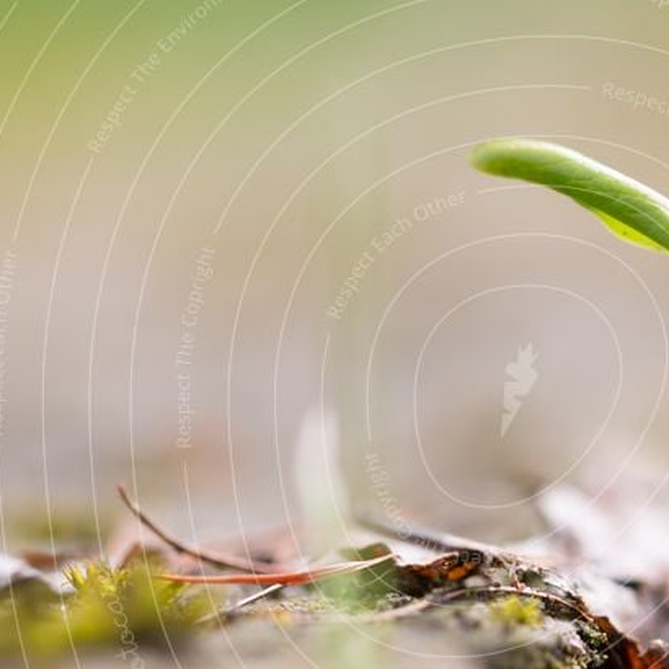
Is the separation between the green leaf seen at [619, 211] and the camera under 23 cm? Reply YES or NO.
YES
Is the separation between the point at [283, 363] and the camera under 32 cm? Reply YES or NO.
YES
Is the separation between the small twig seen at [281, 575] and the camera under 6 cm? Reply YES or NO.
NO
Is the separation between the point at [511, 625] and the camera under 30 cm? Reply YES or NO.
YES
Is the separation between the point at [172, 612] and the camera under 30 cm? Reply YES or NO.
YES
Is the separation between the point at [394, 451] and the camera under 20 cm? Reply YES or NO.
YES
